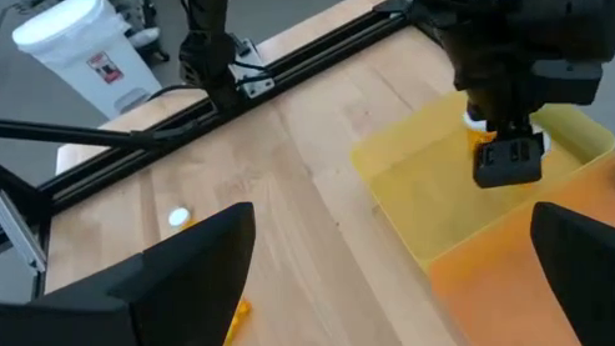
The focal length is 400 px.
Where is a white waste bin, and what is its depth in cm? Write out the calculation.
Position in the image: (72, 39)
Opposite edges: (64, 78), (128, 24)
Apparent span = sqrt((128 - 64)^2 + (78 - 24)^2) = 84 px
Real span ≈ 41.9 cm
Distance = focal length * real span / apparent span = 400 * 41.9 / 84 = 199.5 cm
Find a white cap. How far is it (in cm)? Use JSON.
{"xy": [181, 215], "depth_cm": 52.3}
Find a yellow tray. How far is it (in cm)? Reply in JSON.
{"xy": [411, 159], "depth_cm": 55.8}
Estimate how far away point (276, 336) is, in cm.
45.2
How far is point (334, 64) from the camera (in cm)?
74.1
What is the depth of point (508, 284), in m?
0.422
